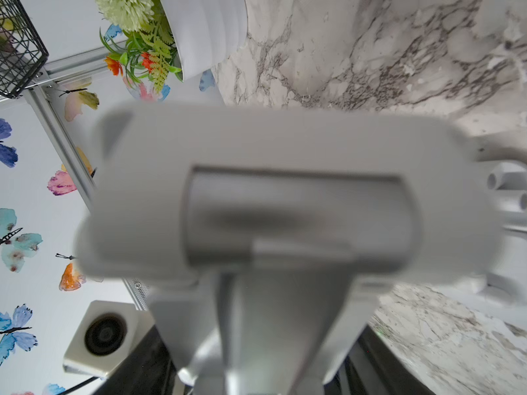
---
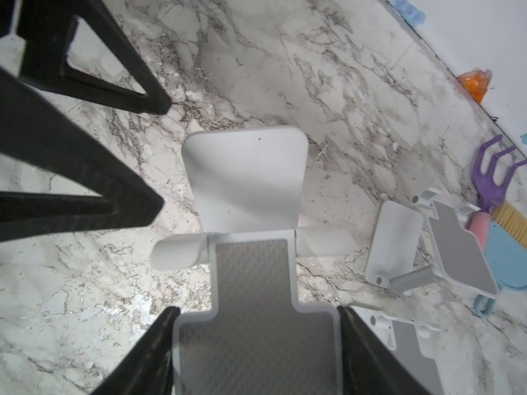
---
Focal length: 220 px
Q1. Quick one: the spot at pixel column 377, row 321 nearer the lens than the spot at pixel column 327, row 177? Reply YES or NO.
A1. YES

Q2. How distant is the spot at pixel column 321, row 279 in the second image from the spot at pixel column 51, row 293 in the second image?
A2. 0.32 m

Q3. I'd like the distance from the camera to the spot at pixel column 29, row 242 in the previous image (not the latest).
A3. 0.51 m

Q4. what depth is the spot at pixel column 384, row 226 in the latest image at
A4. 0.32 m

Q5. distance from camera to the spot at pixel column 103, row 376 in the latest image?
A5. 0.24 m

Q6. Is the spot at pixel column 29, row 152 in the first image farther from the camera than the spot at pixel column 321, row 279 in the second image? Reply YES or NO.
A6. YES

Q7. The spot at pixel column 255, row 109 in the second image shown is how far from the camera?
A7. 0.30 m

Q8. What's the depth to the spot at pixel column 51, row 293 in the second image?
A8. 0.24 m

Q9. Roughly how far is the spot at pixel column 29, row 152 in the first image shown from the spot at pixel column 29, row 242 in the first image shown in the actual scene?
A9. 0.20 m

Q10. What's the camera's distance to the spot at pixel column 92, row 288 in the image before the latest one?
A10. 0.56 m

